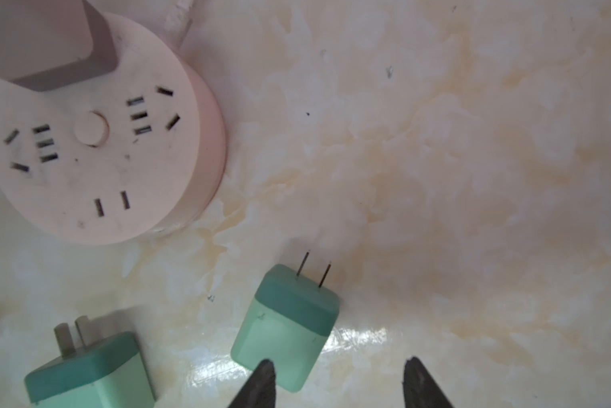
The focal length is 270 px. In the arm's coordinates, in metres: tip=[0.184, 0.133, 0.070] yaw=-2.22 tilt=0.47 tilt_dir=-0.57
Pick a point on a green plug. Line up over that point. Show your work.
Green plug: at (92, 400)
Where the gripper would land: (341, 316)
Gap right in the picture ≈ -0.122 m
Gap up in the picture ≈ -0.031 m
Picture right, in the arm's axes = (cos(yaw), sin(yaw)) = (cos(-2.22), sin(-2.22)) = (-0.605, -0.797)
Picture up, in the arm's axes = (-sin(yaw), cos(yaw)) = (0.797, -0.605)
Move = gap right * picture right + gap up * picture up = -0.122 * (-0.605, -0.797) + (-0.031) * (0.797, -0.605) = (0.049, 0.116) m
New position = tip + move = (0.184, 0.133) + (0.049, 0.116) = (0.233, 0.249) m
Distance to move = sqrt(0.049^2 + 0.116^2) = 0.126 m
Lined up to begin with (within 0.02 m)? 0.126 >= 0.02, so no
